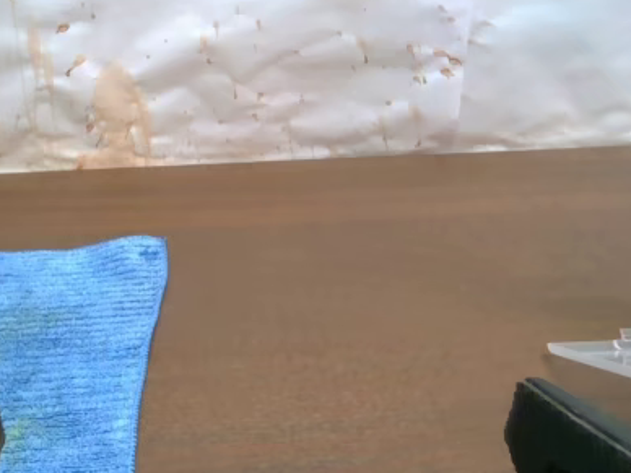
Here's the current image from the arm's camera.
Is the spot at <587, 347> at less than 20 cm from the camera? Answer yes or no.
No
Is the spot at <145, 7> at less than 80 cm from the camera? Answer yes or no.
Yes
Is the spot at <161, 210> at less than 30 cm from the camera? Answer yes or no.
No
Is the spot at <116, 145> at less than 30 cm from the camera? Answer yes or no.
No
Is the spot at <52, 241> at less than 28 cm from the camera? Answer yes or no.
No
